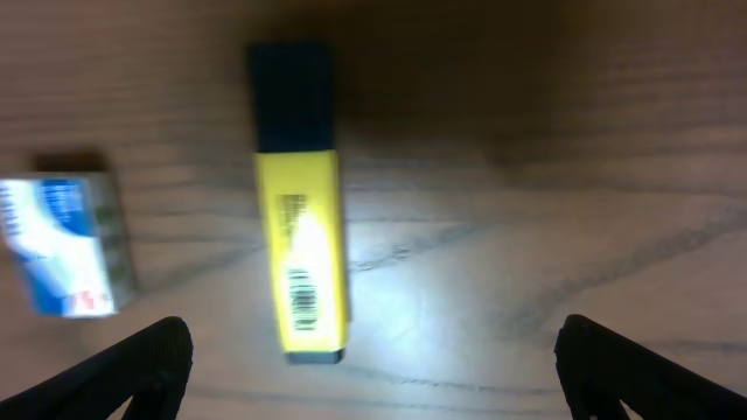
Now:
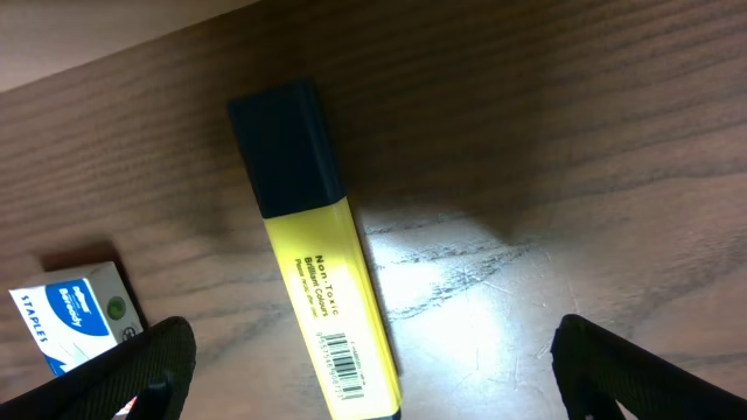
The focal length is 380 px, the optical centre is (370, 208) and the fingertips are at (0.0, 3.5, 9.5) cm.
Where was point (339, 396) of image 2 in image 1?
[294, 325]
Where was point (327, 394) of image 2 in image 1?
[283, 322]
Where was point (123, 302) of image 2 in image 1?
[110, 212]
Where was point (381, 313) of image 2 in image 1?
[344, 261]
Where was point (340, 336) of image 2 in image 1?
[306, 271]
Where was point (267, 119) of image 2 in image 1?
[281, 66]
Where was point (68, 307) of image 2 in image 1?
[59, 204]
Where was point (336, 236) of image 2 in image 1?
[320, 181]
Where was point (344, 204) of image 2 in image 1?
[334, 155]
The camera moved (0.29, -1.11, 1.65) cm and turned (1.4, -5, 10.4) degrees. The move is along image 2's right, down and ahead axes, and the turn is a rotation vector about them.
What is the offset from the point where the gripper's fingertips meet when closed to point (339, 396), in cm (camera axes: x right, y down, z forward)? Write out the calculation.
Same point in image 1: (294, 325)
Lens distortion: small
With the camera's turn undone = (294, 325) rotated by (-1.4, 5, -10.4) degrees = (350, 343)
Parallax in y = 343 - 396 = -53 px
Pixels from centre = 343 - 208 = 135 px
Depth = (focal length × move down - pixels from centre × move ahead) / parallax = (380 × (-1.11) - 135 × 1.65) / (-53) = (-421.8 - 222.75) / (-53) = -644.55 / (-53) = 12.2 cm
Right of the camera = (x - centre x) × depth / focal length = (339 - 370) × 12.2 / 380 = -1.0 cm
Down from the camera = (y - centre y) × depth / focal length = (396 - 208) × 12.2 / 380 = 6.0 cm
From the fingertips = (right, down, depth) - fingertips = (-1.0, 6.0, 12.2) - (0.0, 3.5, 9.5) = (-1.0, 2.5, 2.7) cm
Would closing now pinch that exact spot? no
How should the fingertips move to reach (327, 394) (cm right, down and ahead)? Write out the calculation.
Same point in image 1: (283, 322)
Lens distortion: small
With the camera's turn undone = (283, 322) rotated by (-1.4, 5, -10.4) degrees = (339, 341)
Parallax in y = 341 - 394 = -53 px
Pixels from centre = 341 - 208 = 133 px
Depth = (focal length × move down - pixels from centre × move ahead) / parallax = (380 × (-1.11) - 133 × 1.65) / (-53) = (-421.8 - 219.45) / (-53) = -641.25 / (-53) = 12.1 cm
Right of the camera = (x - centre x) × depth / focal length = (327 - 370) × 12.1 / 380 = -1.4 cm
Down from the camera = (y - centre y) × depth / focal length = (394 - 208) × 12.1 / 380 = 5.9 cm
From the fingertips = (right, down, depth) - fingertips = (-1.4, 5.9, 12.1) - (0.0, 3.5, 9.5) = (-1.4, 2.4, 2.6) cm
Would closing now pinch that exact spot? no
